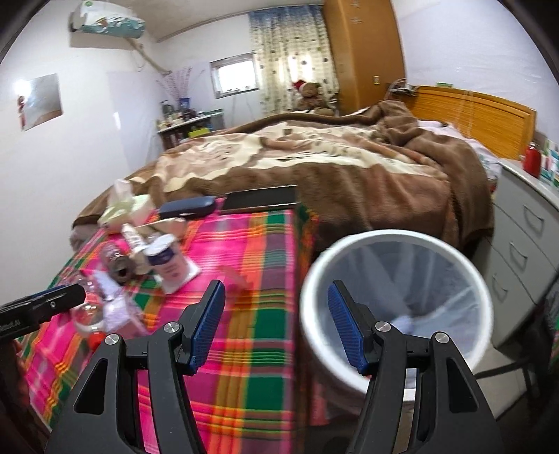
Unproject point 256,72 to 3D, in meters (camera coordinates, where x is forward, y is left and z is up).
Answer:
(2.065, 0.209, 1.907)

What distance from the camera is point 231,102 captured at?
7.530 ft

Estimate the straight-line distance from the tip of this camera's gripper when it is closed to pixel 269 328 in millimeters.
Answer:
99

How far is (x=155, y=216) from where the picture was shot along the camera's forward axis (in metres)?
0.468

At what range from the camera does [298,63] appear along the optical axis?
1944mm

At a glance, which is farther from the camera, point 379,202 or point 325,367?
point 379,202

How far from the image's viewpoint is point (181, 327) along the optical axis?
74mm

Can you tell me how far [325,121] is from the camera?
1333 millimetres

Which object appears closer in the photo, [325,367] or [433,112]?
[325,367]

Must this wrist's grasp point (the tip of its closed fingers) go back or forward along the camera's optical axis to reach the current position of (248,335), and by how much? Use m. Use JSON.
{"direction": "forward", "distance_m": 0.071}

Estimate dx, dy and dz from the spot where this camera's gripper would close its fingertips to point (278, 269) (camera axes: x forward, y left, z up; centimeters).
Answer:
(14.4, -0.5, -1.1)

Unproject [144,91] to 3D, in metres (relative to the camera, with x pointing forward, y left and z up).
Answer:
(1.706, 1.455, 1.580)

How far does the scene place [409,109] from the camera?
1310 millimetres

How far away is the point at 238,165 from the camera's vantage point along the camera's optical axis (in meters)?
0.822

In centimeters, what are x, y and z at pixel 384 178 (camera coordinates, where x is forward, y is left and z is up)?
(56.4, -32.7, 15.9)

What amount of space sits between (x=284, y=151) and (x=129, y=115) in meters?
1.800

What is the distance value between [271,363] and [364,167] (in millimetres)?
606

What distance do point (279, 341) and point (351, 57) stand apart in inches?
81.75

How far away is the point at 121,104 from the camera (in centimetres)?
141.6

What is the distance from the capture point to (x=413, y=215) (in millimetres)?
527

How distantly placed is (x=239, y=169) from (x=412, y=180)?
0.545 metres

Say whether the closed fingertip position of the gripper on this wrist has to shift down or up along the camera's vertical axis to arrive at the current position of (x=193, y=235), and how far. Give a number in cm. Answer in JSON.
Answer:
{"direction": "up", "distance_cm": 2.9}

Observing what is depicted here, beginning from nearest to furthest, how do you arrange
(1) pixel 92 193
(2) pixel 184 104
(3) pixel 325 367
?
(3) pixel 325 367, (1) pixel 92 193, (2) pixel 184 104

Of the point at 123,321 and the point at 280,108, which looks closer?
the point at 123,321

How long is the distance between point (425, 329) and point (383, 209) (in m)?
0.371

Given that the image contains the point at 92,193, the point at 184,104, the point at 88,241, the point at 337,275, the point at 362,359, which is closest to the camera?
the point at 362,359

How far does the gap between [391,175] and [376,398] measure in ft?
2.142
